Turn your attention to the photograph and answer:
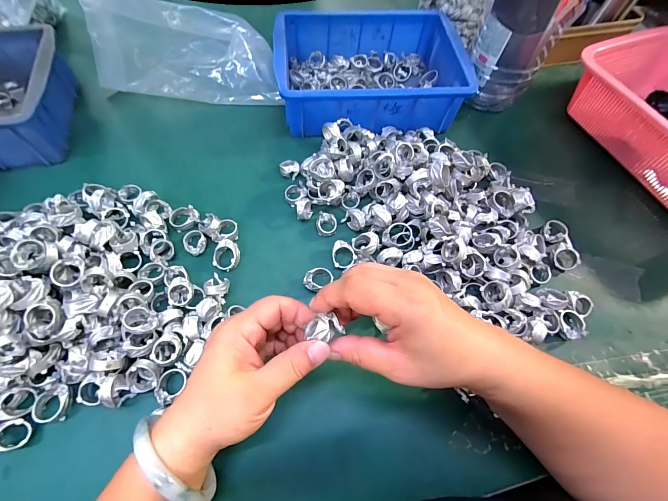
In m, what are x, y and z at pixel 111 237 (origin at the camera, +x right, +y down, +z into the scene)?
(-0.227, -0.013, 0.312)

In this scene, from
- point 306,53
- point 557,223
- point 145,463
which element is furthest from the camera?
point 306,53

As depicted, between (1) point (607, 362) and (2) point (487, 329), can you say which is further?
(1) point (607, 362)

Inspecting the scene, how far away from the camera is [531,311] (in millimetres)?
328

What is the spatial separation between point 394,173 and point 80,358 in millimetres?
349

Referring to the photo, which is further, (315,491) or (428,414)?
(428,414)

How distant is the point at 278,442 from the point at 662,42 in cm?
69.2

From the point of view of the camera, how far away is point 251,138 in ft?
1.40

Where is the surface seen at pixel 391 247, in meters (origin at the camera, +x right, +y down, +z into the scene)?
(0.060, -0.004, 0.336)

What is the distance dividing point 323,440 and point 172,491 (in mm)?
123

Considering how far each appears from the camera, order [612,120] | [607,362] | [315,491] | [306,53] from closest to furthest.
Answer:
[315,491]
[607,362]
[612,120]
[306,53]

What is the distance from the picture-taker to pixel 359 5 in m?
0.62

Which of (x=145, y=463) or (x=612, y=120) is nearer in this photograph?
(x=145, y=463)

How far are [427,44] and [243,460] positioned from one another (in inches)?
22.72

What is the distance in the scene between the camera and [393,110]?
404 millimetres

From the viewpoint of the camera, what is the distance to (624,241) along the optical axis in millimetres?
381

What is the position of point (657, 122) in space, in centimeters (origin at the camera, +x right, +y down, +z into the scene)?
(35.5, -14.2, 36.2)

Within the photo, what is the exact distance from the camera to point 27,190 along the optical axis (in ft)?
1.17

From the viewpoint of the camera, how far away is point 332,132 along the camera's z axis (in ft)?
1.25

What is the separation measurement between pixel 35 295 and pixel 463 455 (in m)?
0.39

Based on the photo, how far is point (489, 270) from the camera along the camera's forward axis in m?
0.32

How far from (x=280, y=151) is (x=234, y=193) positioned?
0.289ft

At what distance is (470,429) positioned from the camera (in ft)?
0.91
